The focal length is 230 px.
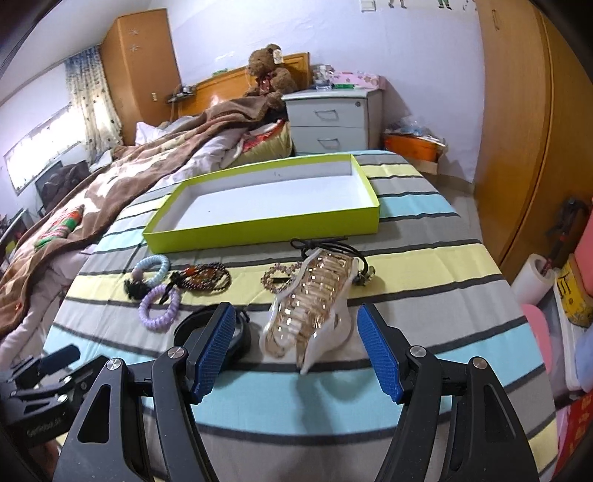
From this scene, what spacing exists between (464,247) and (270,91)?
1209 millimetres

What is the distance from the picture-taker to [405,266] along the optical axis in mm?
189

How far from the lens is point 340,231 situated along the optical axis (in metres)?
0.225

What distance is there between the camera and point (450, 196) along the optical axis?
3.596ft

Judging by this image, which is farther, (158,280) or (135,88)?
(135,88)

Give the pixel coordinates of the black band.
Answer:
(241, 336)

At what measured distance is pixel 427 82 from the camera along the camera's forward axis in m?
0.846

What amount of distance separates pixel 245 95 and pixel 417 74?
992 millimetres

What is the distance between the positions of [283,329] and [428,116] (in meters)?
1.405

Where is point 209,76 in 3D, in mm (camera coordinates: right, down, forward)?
(-747, -1510, 1468)

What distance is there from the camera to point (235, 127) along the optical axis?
2.957ft

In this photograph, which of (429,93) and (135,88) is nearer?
(429,93)

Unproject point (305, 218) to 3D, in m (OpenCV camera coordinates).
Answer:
(0.010, -0.029, 0.214)

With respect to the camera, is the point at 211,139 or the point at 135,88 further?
the point at 135,88

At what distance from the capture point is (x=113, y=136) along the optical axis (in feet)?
5.722

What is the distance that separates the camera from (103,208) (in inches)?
21.66

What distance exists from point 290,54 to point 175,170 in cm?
105.3

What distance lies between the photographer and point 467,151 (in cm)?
96.9

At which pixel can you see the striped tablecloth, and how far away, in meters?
[427, 229], 0.218 meters
